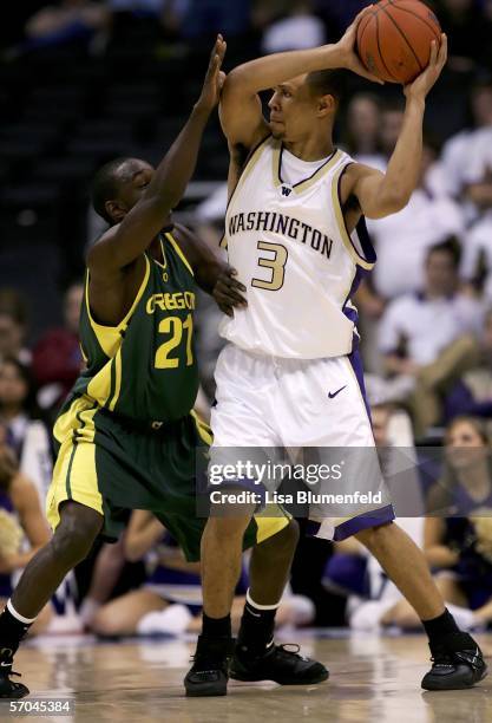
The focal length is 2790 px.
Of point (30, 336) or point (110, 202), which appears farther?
point (30, 336)

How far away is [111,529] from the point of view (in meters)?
9.91

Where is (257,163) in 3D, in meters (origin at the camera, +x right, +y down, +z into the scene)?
(0.04, -0.73, 10.30)

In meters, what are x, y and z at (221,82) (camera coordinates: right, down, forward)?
(-0.09, -0.99, 9.93)

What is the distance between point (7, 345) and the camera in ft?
61.0

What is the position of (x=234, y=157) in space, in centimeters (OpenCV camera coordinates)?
(-4, -76, 1042)

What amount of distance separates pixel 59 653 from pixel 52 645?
0.80 m

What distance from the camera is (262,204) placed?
1013 cm

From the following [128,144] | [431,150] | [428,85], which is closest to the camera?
[428,85]

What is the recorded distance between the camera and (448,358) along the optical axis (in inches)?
677

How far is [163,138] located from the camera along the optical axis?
900 inches

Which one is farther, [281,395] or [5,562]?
[5,562]

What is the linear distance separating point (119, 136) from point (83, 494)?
13.8 metres

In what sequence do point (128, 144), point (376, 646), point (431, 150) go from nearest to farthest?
point (376, 646) < point (431, 150) < point (128, 144)

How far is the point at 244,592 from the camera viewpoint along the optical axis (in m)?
15.0

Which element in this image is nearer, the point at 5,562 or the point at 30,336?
the point at 5,562

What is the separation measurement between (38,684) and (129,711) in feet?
4.83

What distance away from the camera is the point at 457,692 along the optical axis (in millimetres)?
9633

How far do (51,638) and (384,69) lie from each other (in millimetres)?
5786

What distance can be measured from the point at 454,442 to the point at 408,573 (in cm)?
483

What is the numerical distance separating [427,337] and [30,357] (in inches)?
110

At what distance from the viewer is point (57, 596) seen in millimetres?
14812

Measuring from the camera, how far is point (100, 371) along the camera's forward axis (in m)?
10.2
